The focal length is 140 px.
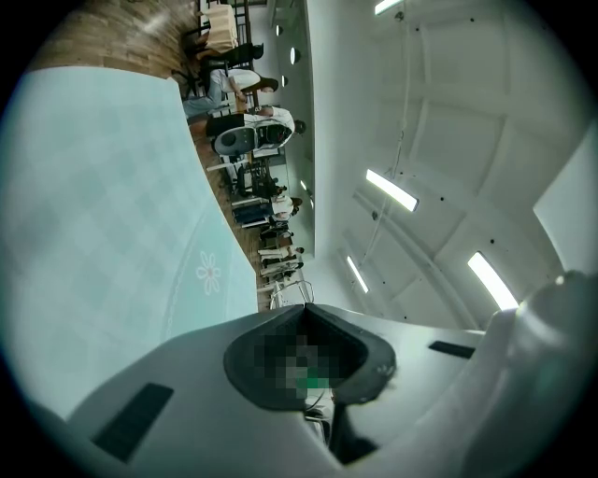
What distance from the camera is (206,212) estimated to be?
49.2 cm

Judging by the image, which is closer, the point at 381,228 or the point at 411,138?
the point at 411,138

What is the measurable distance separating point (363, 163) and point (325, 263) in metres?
3.396

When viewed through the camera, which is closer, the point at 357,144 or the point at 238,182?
the point at 238,182

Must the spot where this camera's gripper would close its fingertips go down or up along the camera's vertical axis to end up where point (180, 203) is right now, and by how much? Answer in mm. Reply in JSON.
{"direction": "up", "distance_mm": 148}

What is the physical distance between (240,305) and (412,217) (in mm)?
3223

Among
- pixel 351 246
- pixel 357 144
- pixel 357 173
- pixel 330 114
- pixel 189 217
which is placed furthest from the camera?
pixel 351 246

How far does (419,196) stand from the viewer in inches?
86.82

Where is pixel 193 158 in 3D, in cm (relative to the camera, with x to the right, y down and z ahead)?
(-40.9, -29.9, 42.0)

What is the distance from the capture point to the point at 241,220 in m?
2.920

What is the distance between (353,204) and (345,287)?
8.663ft

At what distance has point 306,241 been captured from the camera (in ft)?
16.277

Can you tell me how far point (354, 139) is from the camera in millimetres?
2942

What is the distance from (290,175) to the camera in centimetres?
630.4

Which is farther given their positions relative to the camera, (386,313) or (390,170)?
(386,313)

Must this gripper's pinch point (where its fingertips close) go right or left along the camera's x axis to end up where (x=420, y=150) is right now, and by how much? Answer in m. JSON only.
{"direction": "right", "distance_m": 2.231}

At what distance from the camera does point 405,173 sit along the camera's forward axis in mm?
2377

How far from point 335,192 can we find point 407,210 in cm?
191.6

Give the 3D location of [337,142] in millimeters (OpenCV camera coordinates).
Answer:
(870, -2256, 2951)

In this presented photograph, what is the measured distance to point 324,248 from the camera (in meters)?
5.168

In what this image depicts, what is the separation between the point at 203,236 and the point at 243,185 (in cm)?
241.5

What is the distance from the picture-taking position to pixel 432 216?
2006 millimetres

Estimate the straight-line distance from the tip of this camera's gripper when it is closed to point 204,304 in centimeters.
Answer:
40.1

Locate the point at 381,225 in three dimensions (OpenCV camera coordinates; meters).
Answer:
(1.894, -0.262, 3.061)

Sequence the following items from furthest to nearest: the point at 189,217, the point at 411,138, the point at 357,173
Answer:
the point at 357,173 > the point at 411,138 > the point at 189,217

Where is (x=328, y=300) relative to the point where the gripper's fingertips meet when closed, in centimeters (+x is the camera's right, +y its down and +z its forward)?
(82.4, 190.6, 396.2)

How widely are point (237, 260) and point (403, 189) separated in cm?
215.5
